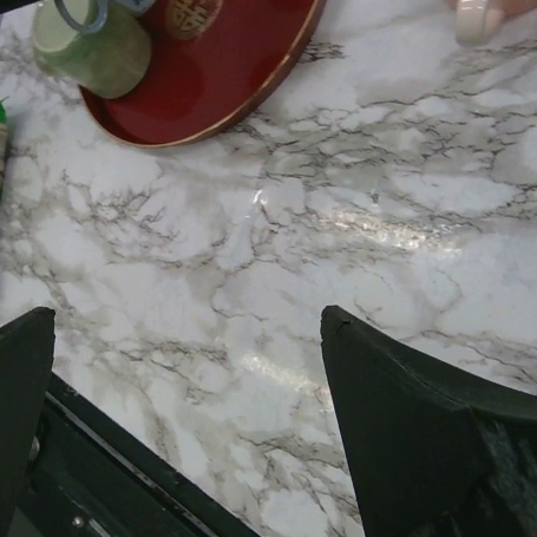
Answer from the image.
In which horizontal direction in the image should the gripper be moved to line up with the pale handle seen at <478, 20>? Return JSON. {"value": "right"}
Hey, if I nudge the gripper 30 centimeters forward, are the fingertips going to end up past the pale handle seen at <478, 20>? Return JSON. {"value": true}
